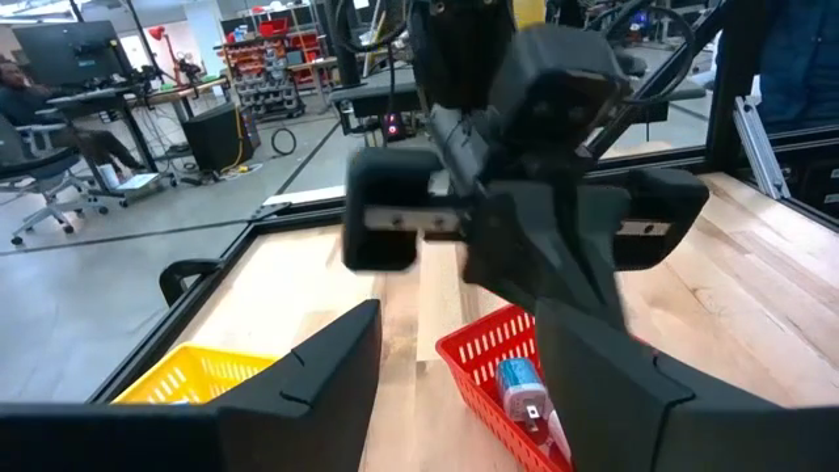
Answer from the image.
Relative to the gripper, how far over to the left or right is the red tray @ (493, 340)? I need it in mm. Right 43mm
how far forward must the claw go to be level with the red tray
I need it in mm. 186mm
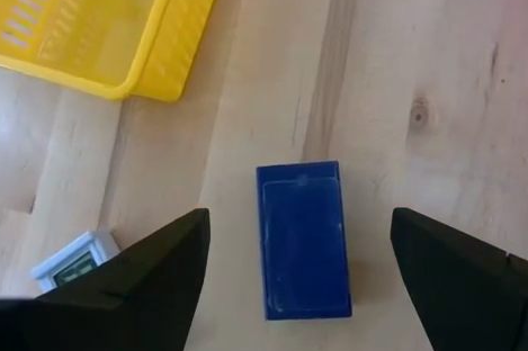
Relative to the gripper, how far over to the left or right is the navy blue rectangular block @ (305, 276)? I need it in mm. Right 3mm
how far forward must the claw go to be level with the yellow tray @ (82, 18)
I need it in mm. 103mm
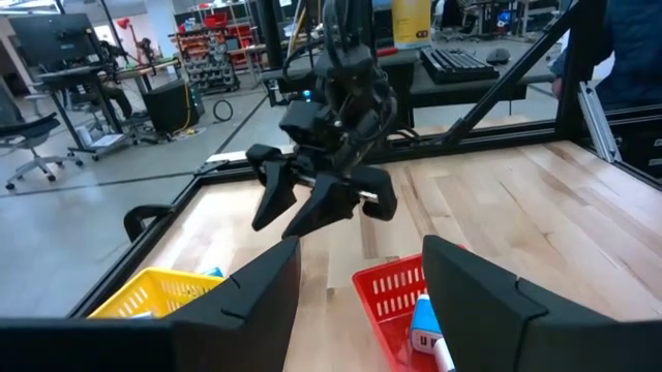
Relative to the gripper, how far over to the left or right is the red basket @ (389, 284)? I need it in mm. Right 40mm
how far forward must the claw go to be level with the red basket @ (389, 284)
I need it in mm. 162mm
